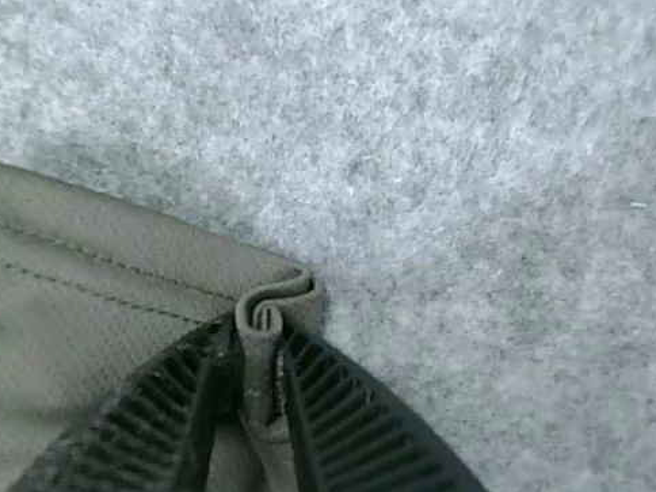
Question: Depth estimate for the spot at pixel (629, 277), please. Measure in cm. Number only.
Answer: 15.1

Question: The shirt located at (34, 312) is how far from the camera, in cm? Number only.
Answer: 13.0

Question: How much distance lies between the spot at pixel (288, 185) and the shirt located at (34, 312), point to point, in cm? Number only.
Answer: 6.3

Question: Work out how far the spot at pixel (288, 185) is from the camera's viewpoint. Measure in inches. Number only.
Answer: 5.7

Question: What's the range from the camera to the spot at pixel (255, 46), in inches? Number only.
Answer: 5.5

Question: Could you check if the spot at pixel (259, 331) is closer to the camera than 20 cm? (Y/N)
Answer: Y

